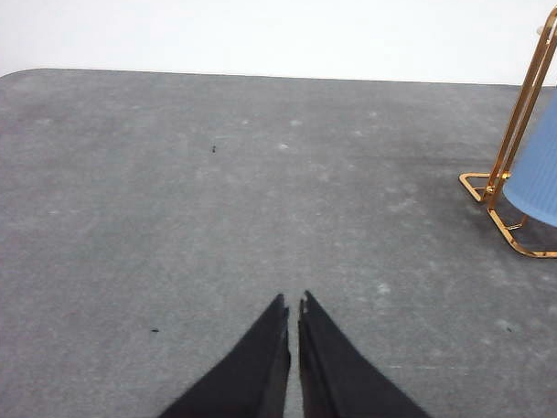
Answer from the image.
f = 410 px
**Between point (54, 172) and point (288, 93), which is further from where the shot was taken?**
point (288, 93)

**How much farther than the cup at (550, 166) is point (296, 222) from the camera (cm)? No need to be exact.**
7cm

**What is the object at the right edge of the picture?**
A blue ribbed cup-like object with a gold wire stand

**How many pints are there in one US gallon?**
There are eight pints in one US gallon.

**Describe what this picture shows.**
A mostly bare dark grey surface against a white background, with a partly visible blue ribbed object and gold wire frame on the right and dark gripper fingers at the bottom.

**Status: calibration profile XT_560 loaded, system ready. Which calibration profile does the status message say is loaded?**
XT_560

